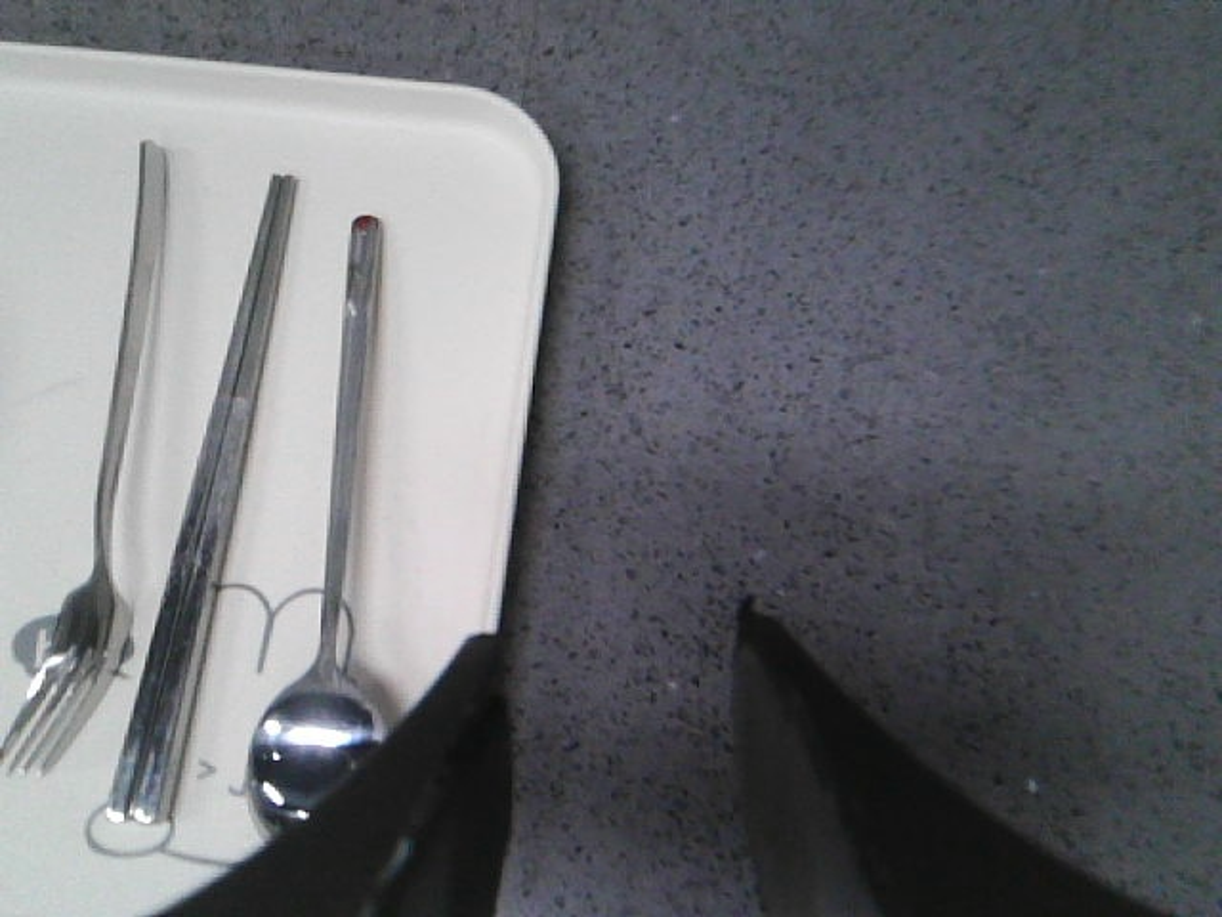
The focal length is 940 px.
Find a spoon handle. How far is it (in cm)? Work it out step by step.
Location: (367, 230)
Edge pixels: (331, 668), (368, 217)
Apparent span = √((368 - 331)² + (668 - 217)²) = 453 px
Actual span ≈ 13.5 cm
Depth = focal length × actual span / apparent span = 940 × 13.5 / 453 = 28.0 cm
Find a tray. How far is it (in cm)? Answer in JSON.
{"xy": [455, 170], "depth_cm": 29.9}
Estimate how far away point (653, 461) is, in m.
0.274
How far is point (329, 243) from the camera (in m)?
0.291
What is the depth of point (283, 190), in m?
0.293
